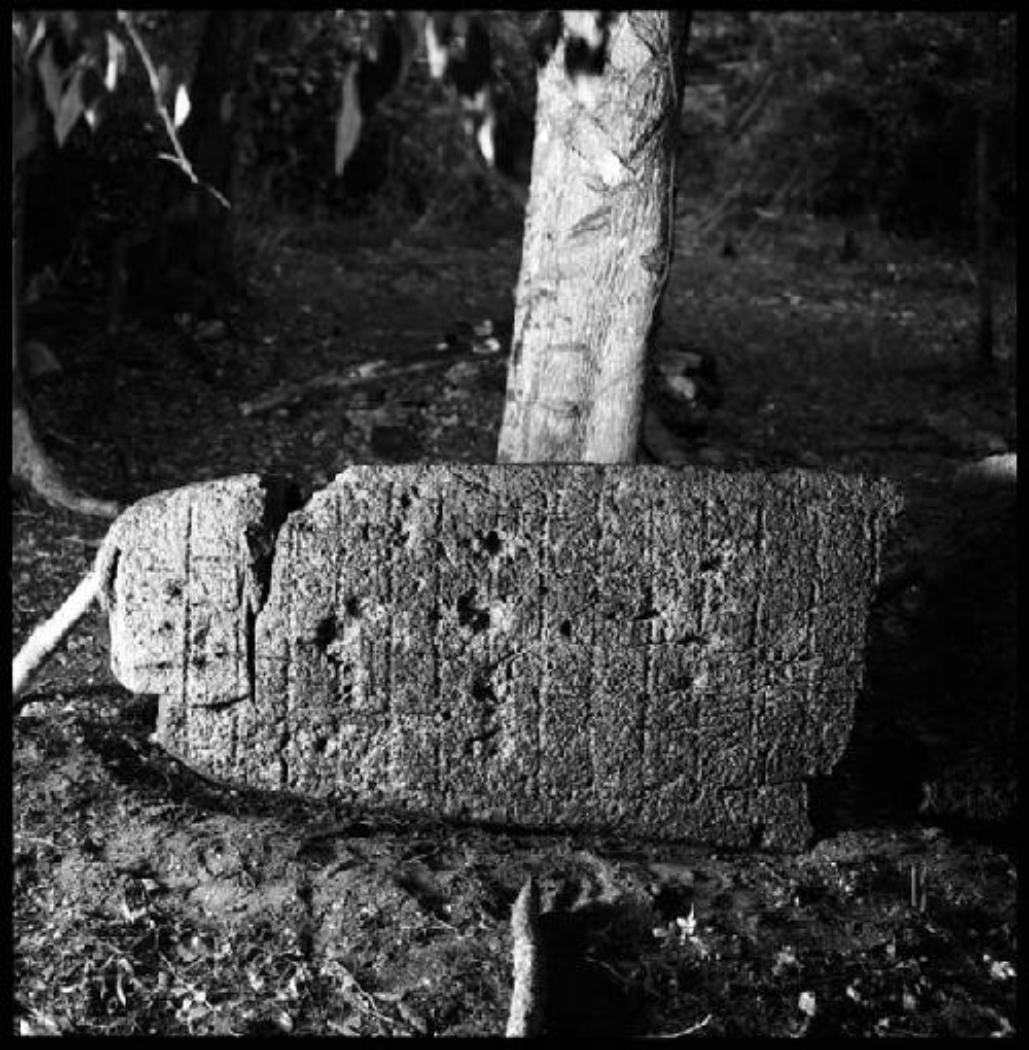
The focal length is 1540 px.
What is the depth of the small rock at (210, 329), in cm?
766.4
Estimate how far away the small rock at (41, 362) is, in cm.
689.5
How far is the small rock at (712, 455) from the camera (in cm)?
683.6
